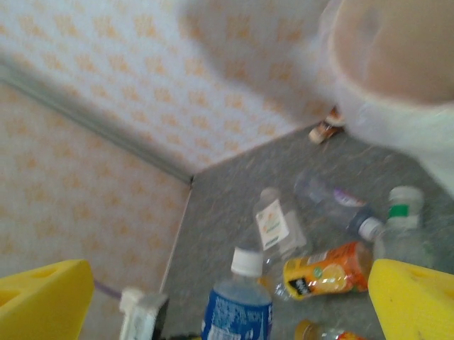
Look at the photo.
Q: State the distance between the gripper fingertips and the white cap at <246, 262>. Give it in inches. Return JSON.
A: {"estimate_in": 7.5}
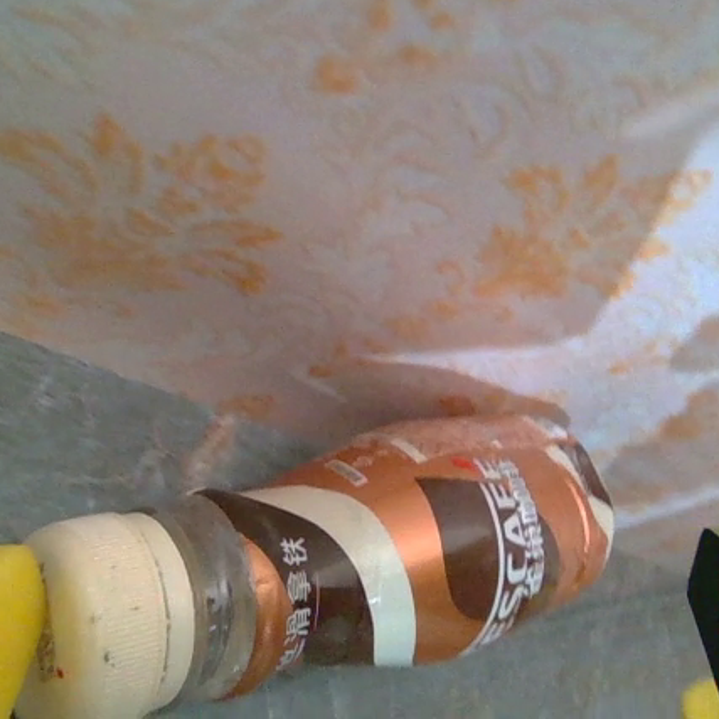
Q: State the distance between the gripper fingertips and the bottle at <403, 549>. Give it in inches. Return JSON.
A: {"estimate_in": 1.4}
